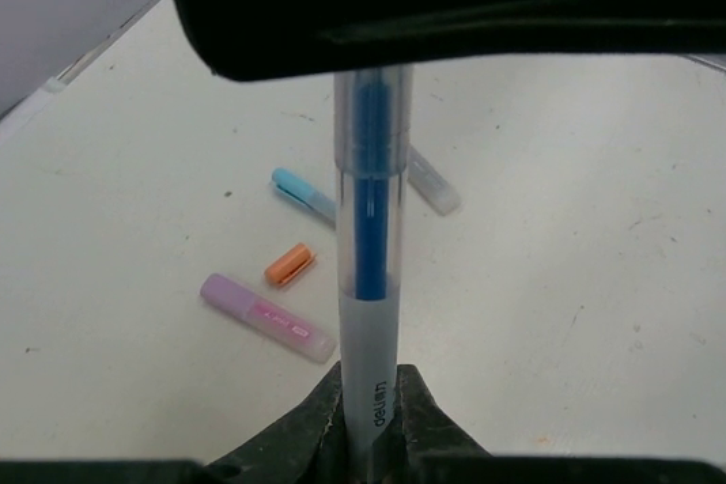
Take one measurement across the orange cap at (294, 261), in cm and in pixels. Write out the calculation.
Actual span: about 4.2 cm
Opposite edges: (268, 282), (309, 250)
Span in the image = sqrt((309 - 268)^2 + (282 - 250)^2) = 52 px
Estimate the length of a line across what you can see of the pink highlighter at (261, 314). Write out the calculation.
Actual span: about 11.9 cm
Opposite edges: (203, 283), (331, 352)
Span in the image = sqrt((331 - 203)^2 + (352 - 283)^2) = 145 px
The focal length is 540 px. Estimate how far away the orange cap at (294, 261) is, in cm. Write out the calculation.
Distance from the camera = focal length * actual span / span in the image = 540 * 4.2 / 52 = 43.6 cm
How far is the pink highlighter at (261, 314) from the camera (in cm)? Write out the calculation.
Distance from the camera = focal length * actual span / span in the image = 540 * 11.9 / 145 = 44.3 cm
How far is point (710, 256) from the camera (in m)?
0.475
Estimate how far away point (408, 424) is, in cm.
9.7
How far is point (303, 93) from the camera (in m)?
0.533
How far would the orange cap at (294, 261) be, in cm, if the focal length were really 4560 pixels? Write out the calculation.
Distance from the camera = focal length * actual span / span in the image = 4560 * 4.2 / 52 = 368.3 cm
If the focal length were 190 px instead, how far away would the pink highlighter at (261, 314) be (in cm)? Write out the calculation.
Distance from the camera = focal length * actual span / span in the image = 190 * 11.9 / 145 = 15.6 cm
